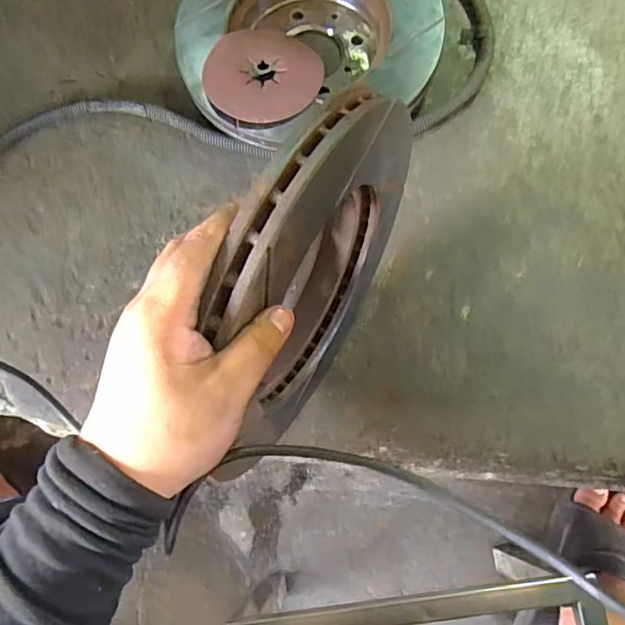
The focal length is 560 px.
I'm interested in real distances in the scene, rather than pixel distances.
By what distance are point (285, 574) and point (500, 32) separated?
0.64 m

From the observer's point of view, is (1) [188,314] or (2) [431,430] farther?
(2) [431,430]

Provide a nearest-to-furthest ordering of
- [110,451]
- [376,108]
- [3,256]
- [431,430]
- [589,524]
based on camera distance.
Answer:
[110,451], [376,108], [431,430], [3,256], [589,524]

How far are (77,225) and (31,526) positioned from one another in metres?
0.37

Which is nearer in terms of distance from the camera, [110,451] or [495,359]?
[110,451]

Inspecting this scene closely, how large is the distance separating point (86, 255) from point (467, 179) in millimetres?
366

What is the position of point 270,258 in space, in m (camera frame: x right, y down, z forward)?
(-0.019, -0.024, 0.246)

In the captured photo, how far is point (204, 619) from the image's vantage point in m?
0.65

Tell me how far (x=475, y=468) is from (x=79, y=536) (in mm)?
348

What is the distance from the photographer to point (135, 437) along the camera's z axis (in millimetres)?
219

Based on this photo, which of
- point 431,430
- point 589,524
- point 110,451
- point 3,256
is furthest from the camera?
point 589,524

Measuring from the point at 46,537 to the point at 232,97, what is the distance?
406 mm

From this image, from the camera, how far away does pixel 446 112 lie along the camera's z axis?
54.5 centimetres

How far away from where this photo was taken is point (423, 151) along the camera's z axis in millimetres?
534

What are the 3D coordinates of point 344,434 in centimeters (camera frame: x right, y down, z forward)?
(2.8, 10.4, 47.5)

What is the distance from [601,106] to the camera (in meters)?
0.54

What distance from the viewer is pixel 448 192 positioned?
1.710ft

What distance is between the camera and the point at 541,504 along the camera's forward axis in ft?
2.16

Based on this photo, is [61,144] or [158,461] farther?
[61,144]

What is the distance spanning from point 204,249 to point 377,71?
0.36 meters

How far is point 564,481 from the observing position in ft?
1.52

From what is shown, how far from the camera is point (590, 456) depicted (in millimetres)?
453

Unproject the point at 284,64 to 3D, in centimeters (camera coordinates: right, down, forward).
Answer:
(-2.6, -23.1, 51.8)
